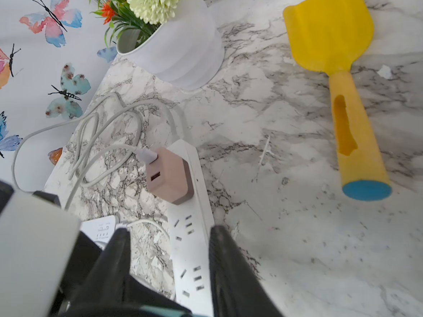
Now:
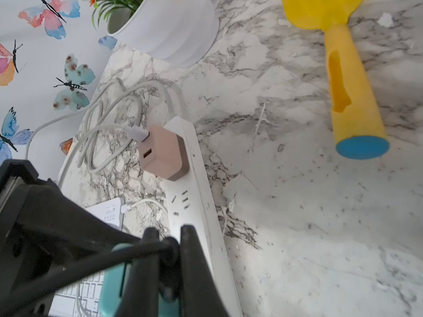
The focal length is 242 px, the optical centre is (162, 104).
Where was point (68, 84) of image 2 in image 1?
[63, 93]
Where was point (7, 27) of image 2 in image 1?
[7, 30]
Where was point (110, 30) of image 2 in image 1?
[121, 49]
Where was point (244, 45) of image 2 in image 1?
[249, 77]
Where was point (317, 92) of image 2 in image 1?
[320, 131]
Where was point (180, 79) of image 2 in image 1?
[182, 101]
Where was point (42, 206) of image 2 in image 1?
moved
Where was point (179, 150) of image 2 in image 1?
[185, 175]
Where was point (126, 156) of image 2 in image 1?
[122, 173]
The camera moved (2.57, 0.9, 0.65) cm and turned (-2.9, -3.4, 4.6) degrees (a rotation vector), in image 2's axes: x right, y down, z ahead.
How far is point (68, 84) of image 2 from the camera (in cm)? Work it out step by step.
Match in image 1: (63, 93)
Lens distortion: small
With the camera's turn undone = (63, 93) rotated by (2.9, 3.4, -4.6) degrees = (78, 88)
Disparity in x = 78 - 68 = 10 px
Pixels from centre = 78 - 162 = -84 px
Depth = (focal length × move right - pixels from centre × move ahead) / disparity = (242 × 2.57 - (-84) × 0.65) / 10 = (621.94 - (-54.6)) / 10 = 676.54 / 10 = 67.7 cm
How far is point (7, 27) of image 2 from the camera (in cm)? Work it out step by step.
Match in image 1: (7, 30)
Lens distortion: small, but non-square pixels can throw off triangulation
Depth by eye ≈ 60.2 cm
